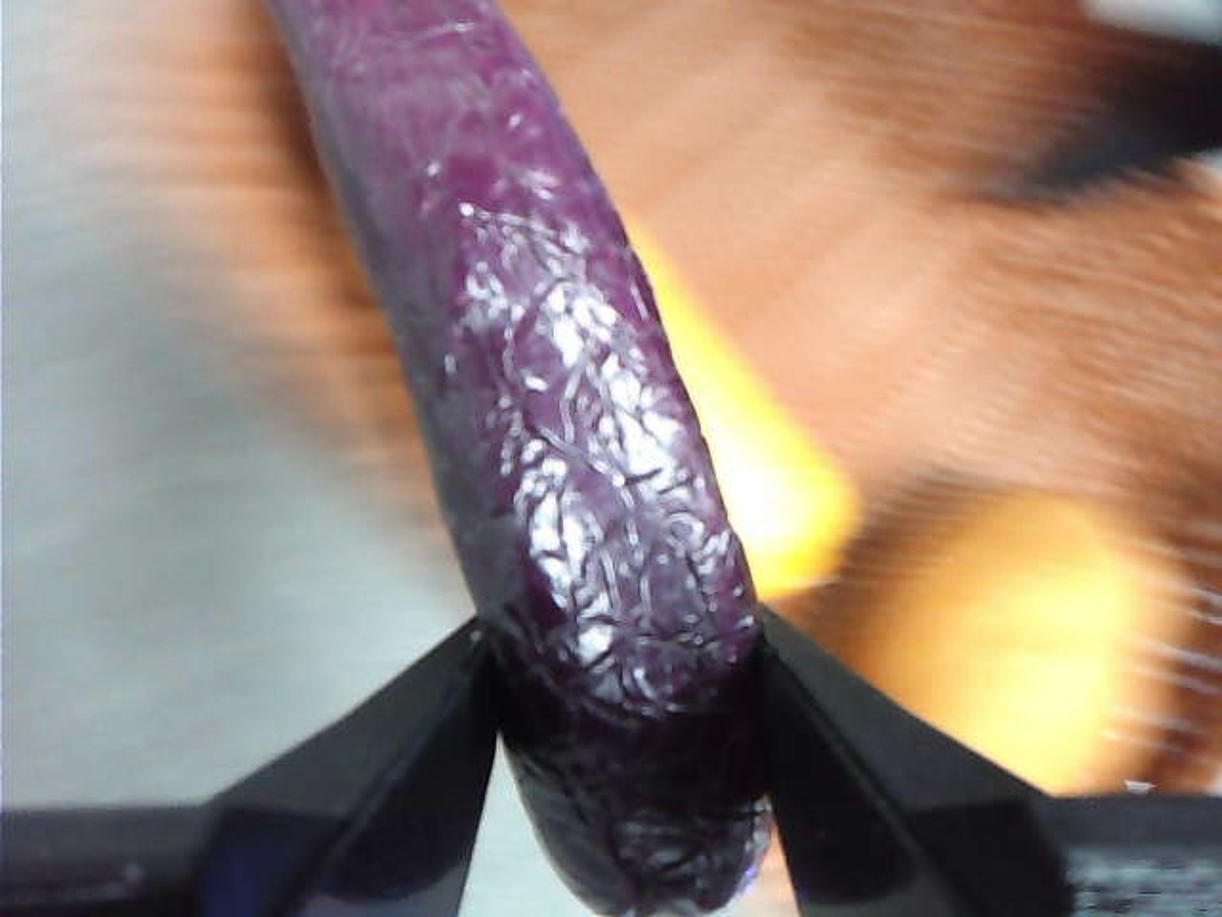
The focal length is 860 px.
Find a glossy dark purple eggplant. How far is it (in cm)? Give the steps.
Location: (575, 480)
Edges: (434, 474), (688, 393)
Span in the image = sqrt((688 - 434)^2 + (474 - 393)^2) = 267 px
Real span ≈ 3.4 cm
Depth = focal length * real span / span in the image = 860 * 3.4 / 267 = 11.0 cm
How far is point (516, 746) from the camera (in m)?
0.116
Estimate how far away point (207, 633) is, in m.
0.321
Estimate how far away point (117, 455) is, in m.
0.336
